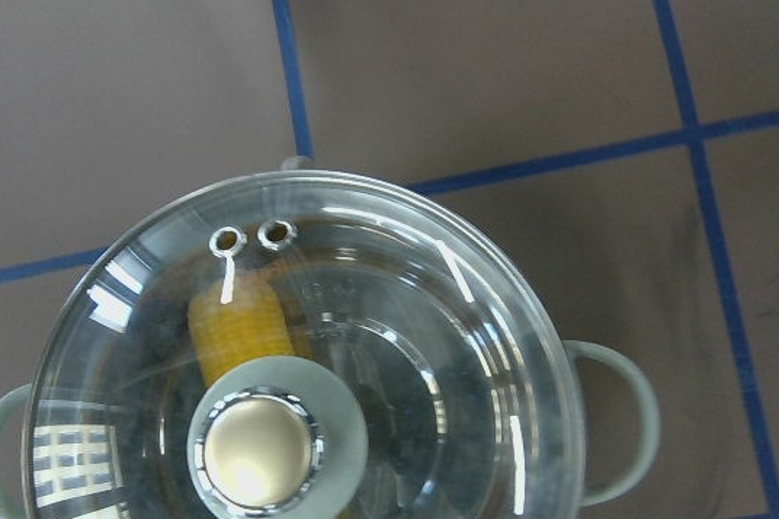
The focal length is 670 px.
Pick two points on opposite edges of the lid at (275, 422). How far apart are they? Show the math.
Actual span ≈ 24.0 cm
Edge pixels: (30, 418), (582, 429)
Apparent span = √((582 - 30)² + (429 - 418)²) = 552 px
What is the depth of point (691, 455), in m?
0.398
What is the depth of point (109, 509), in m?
0.317
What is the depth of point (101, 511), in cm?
31.4
